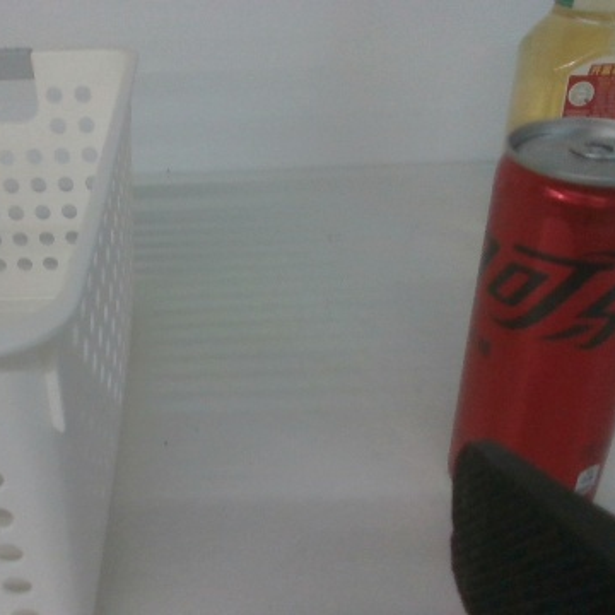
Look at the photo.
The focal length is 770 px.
Input: In the hand cam, gripper up or down to aim squarely at the can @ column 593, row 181?
Output: Up
Input: Find the gripper displacement, left-right and up-down in the camera view, that aligns it with the bottle.
Output: Right by 201 millimetres; up by 43 millimetres
Input: Can you see if the can is left of the fingertips? Return a boolean.
Output: False
Input: Along the approach axis only, how far from the fingertips to the bottle?
Output: 331 millimetres
